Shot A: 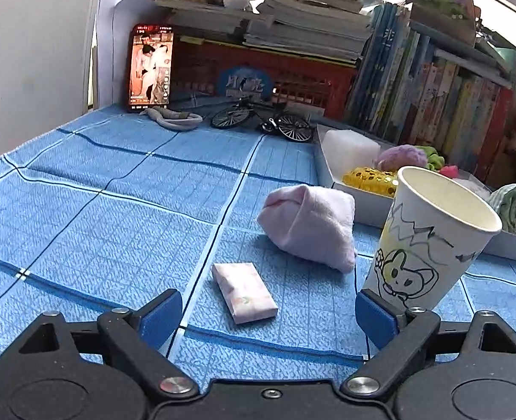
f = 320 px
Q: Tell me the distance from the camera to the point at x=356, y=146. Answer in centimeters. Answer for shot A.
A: 37.1 cm
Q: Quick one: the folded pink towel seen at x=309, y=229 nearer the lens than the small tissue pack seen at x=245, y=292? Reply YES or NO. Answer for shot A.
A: NO
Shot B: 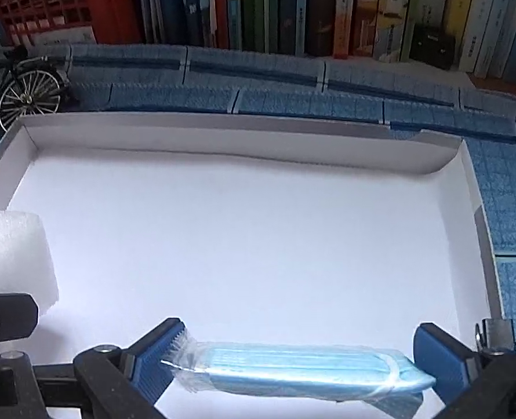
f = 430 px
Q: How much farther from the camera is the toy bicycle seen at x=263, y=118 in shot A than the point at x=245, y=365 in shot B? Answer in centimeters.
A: 39.6 cm
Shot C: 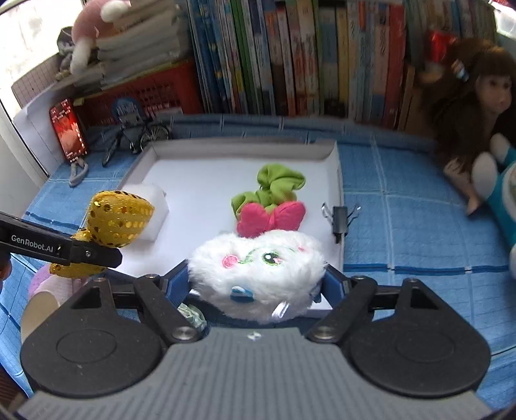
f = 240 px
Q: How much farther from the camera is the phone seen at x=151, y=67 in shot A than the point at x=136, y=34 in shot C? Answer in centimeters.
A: 18.3 cm
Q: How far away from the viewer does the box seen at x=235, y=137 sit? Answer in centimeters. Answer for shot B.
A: 26.5 cm
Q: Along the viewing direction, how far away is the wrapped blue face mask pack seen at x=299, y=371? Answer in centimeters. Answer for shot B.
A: 11.4 cm
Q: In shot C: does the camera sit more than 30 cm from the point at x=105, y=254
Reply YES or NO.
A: NO
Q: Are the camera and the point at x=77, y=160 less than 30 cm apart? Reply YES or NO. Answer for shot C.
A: NO
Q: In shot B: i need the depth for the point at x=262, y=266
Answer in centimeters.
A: 22.9 cm
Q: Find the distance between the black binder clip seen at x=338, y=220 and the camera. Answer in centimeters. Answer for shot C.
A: 22.6 cm
